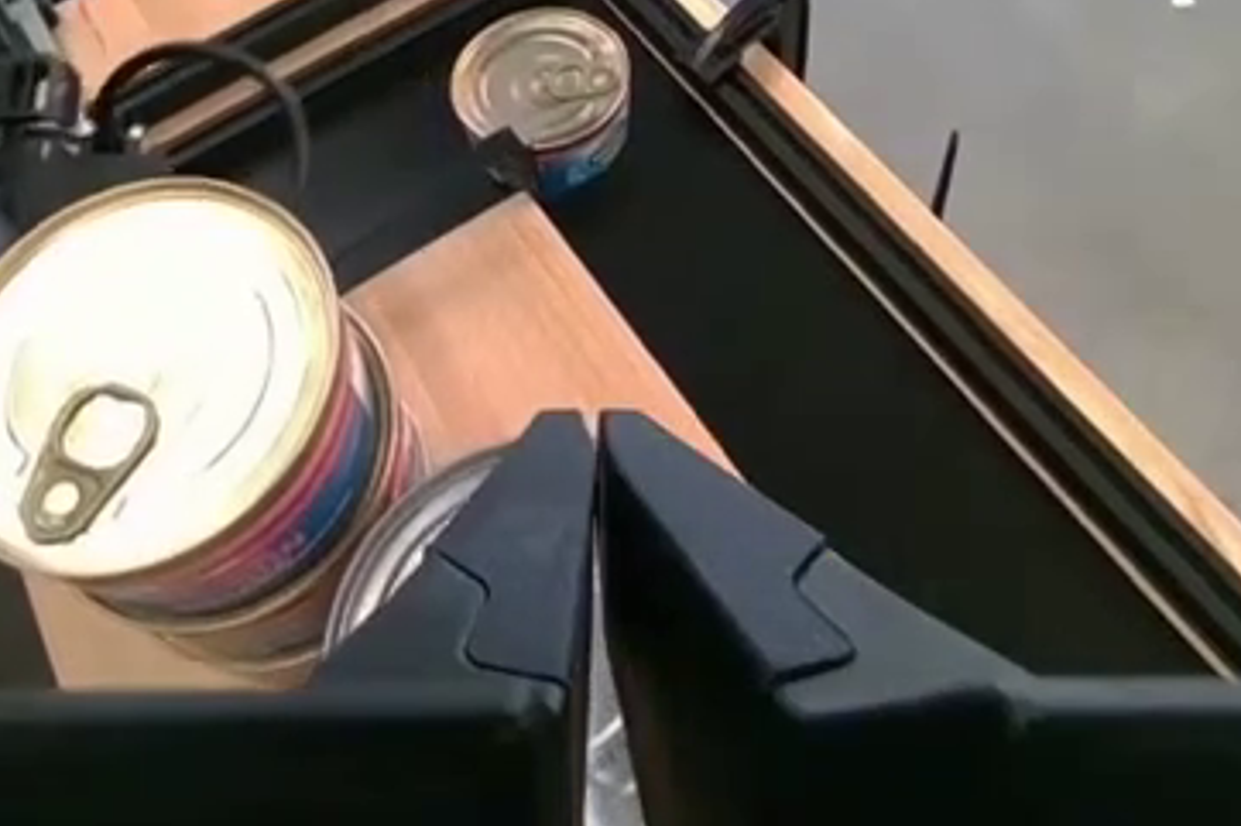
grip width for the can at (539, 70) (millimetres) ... 91
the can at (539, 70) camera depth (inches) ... 21.5
